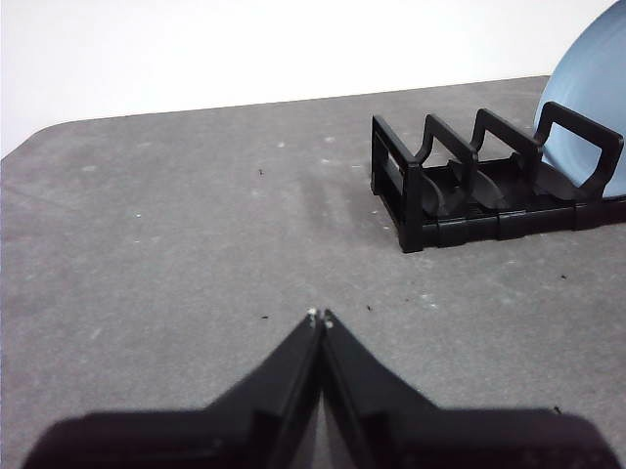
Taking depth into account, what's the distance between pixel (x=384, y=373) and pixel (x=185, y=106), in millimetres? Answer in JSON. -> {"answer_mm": 741}
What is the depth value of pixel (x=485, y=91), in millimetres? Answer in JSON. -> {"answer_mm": 736}
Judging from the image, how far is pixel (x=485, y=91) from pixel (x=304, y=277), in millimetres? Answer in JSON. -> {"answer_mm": 555}
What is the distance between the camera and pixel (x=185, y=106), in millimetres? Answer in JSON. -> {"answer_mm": 748}
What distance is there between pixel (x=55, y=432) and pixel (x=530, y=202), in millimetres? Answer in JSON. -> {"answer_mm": 403}
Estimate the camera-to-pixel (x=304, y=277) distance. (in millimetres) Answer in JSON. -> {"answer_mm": 344}
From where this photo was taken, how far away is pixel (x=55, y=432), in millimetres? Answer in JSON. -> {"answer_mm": 54}
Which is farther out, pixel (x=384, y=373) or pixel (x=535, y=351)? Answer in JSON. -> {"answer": "pixel (x=535, y=351)"}
